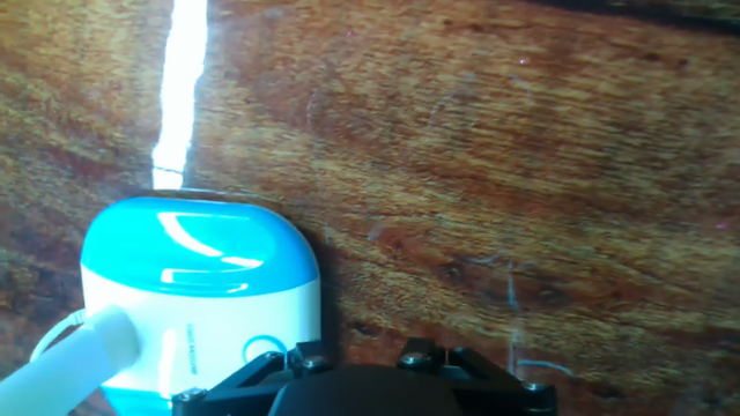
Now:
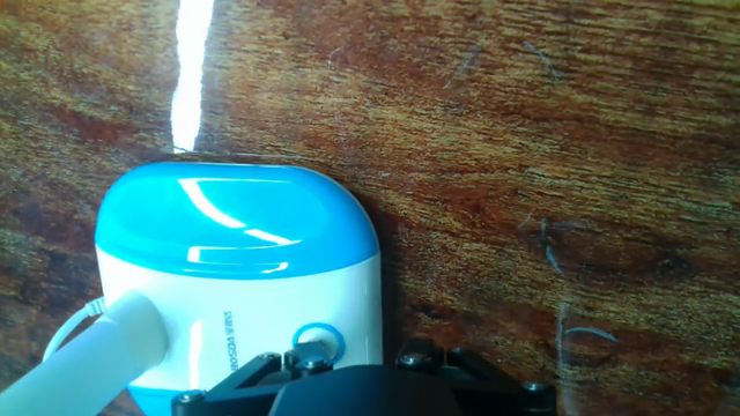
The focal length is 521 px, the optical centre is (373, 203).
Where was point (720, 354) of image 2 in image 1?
[593, 369]
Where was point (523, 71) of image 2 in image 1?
[431, 139]
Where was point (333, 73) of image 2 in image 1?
[285, 132]
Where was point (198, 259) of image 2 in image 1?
[170, 279]
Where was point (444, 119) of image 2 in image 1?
[372, 172]
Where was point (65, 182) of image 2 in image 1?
[57, 209]
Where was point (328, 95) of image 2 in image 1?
[280, 148]
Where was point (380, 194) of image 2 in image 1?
[321, 230]
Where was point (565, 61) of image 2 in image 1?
[463, 133]
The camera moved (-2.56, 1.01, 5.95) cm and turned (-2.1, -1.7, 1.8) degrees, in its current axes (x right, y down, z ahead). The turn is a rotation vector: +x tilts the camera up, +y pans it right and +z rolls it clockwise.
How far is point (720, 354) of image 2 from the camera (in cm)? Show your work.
In image 1: (593, 369)
Lens distortion: small
Without the rotation = (593, 369) rotated by (2.1, 1.7, -1.8) degrees = (614, 343)
Parallax in x = 614 - 720 = -106 px
Pixels from centre = 614 - 373 = 241 px
Depth = (focal length * move right - pixels from centre * move ahead) / parallax = (521 * (-2.56) - 241 * 5.95) / (-106) = (-1333.76 - 1433.95) / (-106) = -2767.71 / (-106) = 26.1 cm
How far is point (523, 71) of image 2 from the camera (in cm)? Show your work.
In image 1: (431, 139)
Lens distortion: small
Without the rotation = (431, 139) rotated by (2.1, 1.7, -1.8) degrees = (445, 117)
Parallax in x = 445 - 523 = -78 px
Pixels from centre = 445 - 373 = 72 px
Depth = (focal length * move right - pixels from centre * move ahead) / parallax = (521 * (-2.56) - 72 * 5.95) / (-78) = (-1333.76 - 428.4) / (-78) = -1762.16 / (-78) = 22.6 cm
